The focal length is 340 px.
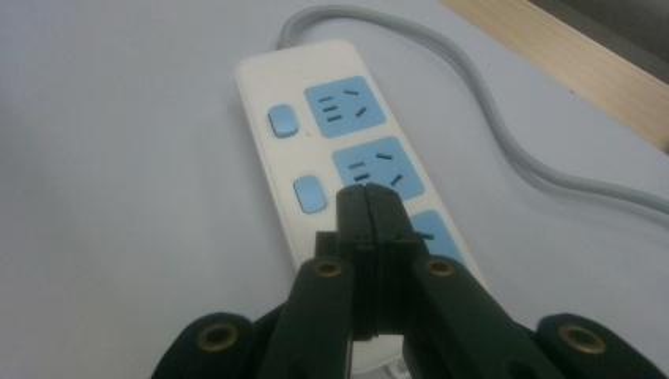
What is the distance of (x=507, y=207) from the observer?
0.190m

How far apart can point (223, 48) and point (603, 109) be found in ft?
0.910

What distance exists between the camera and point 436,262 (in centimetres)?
7.4

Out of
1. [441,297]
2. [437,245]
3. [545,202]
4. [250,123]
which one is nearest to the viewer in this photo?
[441,297]

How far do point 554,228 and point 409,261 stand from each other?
0.147m

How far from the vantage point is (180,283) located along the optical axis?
0.529 ft

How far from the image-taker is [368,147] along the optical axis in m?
0.166

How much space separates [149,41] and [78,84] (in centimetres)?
5.3

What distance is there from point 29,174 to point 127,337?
0.108 metres

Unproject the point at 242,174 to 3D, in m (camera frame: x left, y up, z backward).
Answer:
(0.051, 0.008, -0.190)

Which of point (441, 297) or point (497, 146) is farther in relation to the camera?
point (497, 146)

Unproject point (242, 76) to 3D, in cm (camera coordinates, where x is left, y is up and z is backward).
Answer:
(5.0, 6.1, -18.6)

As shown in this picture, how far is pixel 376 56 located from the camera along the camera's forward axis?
23.9cm

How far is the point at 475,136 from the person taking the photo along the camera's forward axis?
8.30 inches

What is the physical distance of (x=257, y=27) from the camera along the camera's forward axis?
246 mm

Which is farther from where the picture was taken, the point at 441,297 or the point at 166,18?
the point at 166,18

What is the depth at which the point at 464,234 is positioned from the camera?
0.181 m
